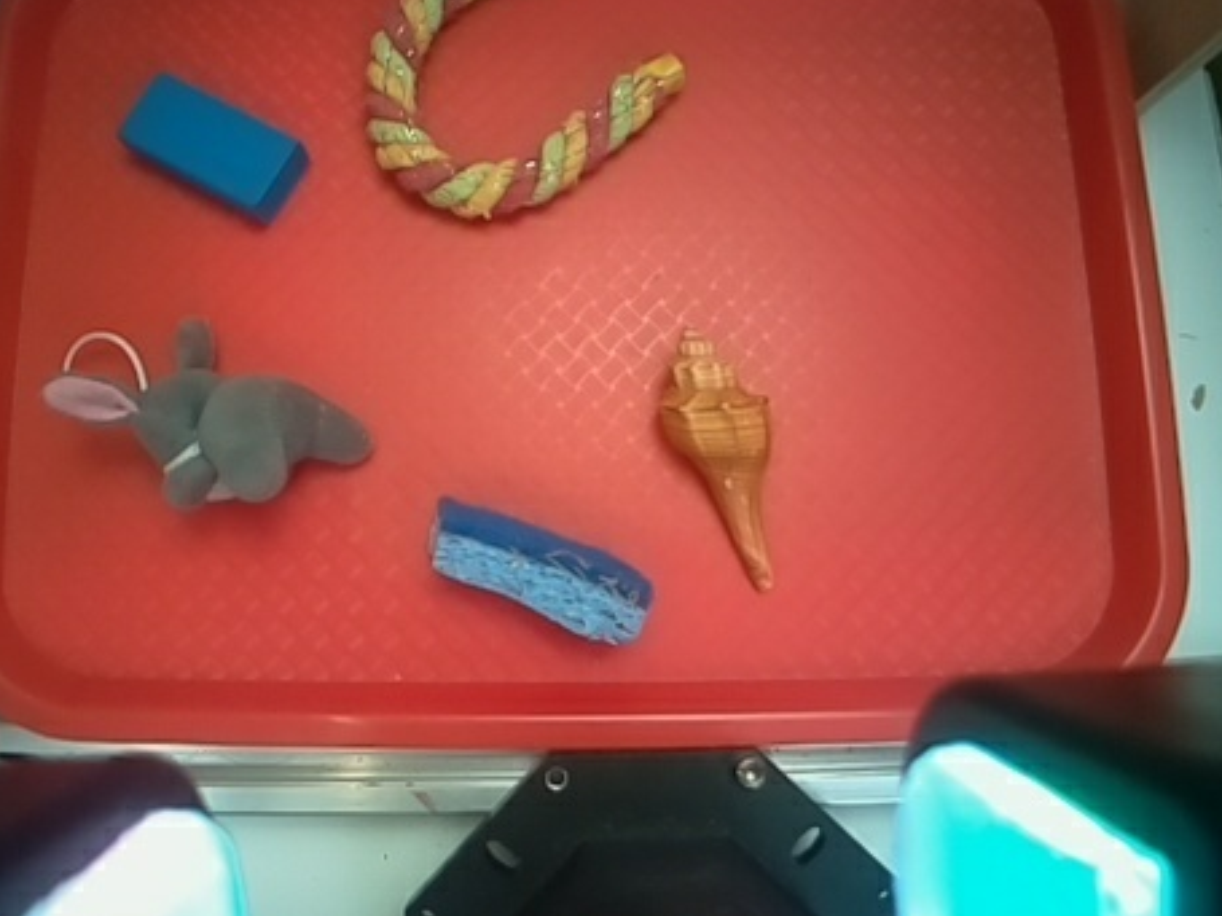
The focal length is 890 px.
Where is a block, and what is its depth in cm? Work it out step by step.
Position in the image: (213, 143)
Edges: (192, 186), (235, 108)
Apparent span = sqrt((235 - 192)**2 + (186 - 108)**2) = 89 px
Physical span ~ 3.0 cm
Distance from the camera = focal length * physical span / apparent span = 890 * 3.0 / 89 = 30.0 cm
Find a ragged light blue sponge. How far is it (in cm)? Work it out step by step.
Position in the image: (541, 573)
Edges: (436, 525), (645, 618)
Apparent span = sqrt((645 - 436)**2 + (618 - 525)**2) = 229 px
Physical span ~ 7.0 cm
Distance from the camera = focal length * physical span / apparent span = 890 * 7.0 / 229 = 27.2 cm
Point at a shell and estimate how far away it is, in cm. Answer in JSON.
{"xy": [721, 449], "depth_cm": 27.7}
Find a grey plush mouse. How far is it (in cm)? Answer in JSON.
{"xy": [229, 431], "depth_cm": 26.0}
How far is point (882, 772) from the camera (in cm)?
28.4
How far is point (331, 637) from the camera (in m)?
0.288
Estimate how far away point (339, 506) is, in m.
0.292
